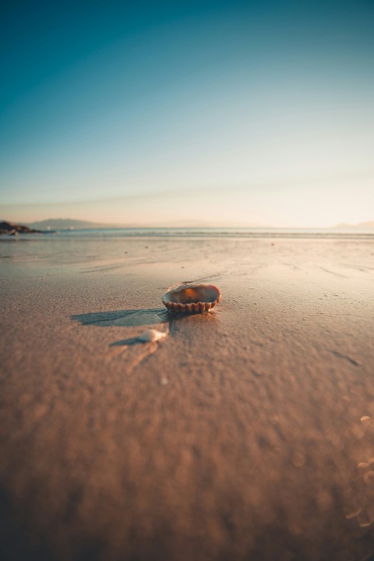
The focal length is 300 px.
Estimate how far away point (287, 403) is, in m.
0.12
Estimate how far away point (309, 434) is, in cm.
11.2
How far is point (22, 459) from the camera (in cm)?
10.3
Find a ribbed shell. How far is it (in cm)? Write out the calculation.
Pixel: (192, 298)
Endpoints: (162, 301), (220, 295)
Span in the image = sqrt((220 - 162)^2 + (301 - 295)^2) = 58 px
Actual span: about 4.3 cm
Depth = focal length * actual span / span in the image = 300 * 4.3 / 58 = 22.2 cm
